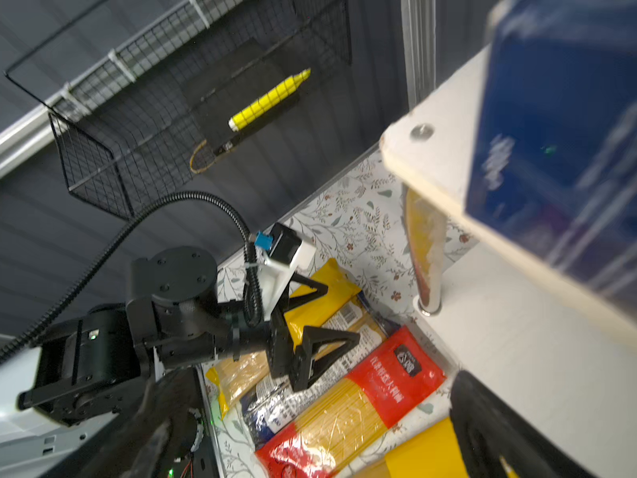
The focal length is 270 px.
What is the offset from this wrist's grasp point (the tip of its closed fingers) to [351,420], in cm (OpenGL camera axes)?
(4.6, -18.6, -27.9)

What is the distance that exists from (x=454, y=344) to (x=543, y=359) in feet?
0.296

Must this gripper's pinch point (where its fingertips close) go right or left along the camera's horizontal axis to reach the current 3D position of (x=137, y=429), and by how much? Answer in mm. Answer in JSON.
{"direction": "left", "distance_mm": 46}

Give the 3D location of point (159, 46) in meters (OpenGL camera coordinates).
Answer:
(-0.217, 0.246, -0.360)

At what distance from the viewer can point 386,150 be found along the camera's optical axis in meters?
0.150

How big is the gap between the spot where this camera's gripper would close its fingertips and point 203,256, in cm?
18.3

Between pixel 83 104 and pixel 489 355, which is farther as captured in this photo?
pixel 83 104

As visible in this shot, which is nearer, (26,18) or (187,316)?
(187,316)

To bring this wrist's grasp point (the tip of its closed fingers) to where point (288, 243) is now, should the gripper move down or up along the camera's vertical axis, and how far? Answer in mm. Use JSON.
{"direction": "up", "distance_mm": 44}

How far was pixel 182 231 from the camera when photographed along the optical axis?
0.583m

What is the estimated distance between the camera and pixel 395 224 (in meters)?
0.522

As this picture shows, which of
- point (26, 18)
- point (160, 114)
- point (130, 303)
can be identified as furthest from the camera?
point (160, 114)

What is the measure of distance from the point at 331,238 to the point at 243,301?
0.957 ft

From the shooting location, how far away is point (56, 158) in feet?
1.318

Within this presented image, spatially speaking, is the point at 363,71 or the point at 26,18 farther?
the point at 363,71

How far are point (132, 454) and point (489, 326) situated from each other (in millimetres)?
376

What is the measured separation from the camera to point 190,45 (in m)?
0.379

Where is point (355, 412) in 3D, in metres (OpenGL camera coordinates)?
(0.051, -0.225, -0.376)

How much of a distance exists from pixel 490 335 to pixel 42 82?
0.636 meters

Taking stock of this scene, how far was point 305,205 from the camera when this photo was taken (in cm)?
62.9

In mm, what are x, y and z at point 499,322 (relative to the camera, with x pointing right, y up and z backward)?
(225, -96, -333)

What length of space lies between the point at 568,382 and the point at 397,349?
0.185 metres

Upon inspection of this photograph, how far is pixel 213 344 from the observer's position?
10.81 inches

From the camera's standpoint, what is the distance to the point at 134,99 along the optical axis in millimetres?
390

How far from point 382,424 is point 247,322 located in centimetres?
23.5

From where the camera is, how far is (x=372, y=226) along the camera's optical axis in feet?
1.763

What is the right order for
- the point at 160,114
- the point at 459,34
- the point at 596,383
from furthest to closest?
1. the point at 459,34
2. the point at 160,114
3. the point at 596,383
